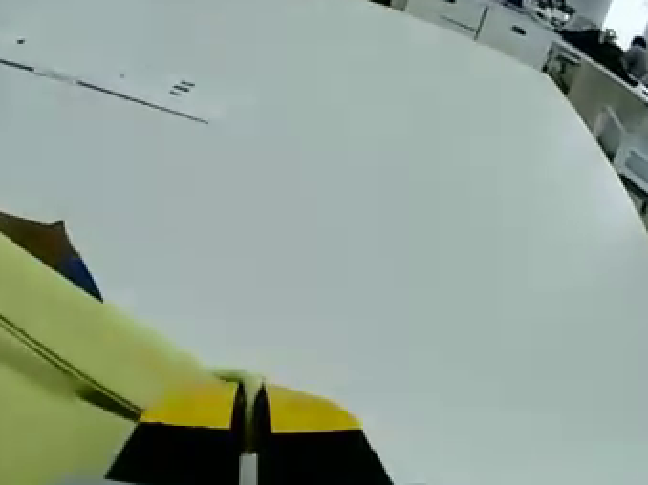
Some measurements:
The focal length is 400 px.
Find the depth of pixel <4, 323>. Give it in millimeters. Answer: Roughly 116 mm from the viewpoint.
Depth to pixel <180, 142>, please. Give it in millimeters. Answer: 231 mm or so.
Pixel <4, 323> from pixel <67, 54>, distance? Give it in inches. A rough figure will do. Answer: The distance is about 11 in.
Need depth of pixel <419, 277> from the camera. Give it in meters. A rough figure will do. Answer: Roughly 0.21 m.
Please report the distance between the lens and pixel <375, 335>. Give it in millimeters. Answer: Somewhere near 175 mm.
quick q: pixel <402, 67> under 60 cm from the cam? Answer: Yep
